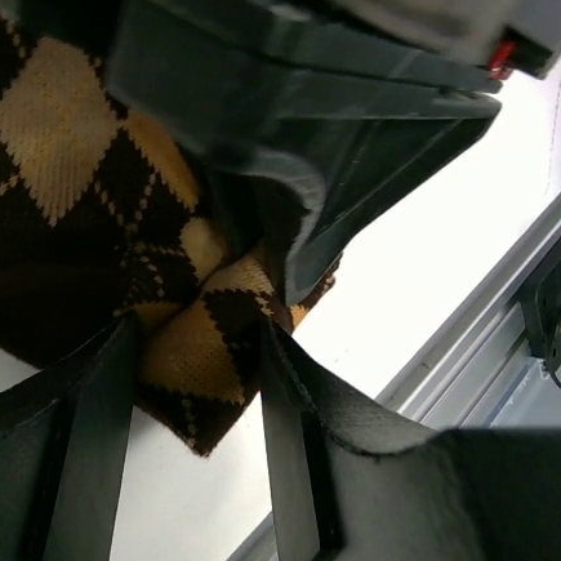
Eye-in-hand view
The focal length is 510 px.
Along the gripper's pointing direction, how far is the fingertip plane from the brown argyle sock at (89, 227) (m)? roughly 0.018 m
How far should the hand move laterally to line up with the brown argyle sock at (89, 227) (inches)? 1.2 in to the left
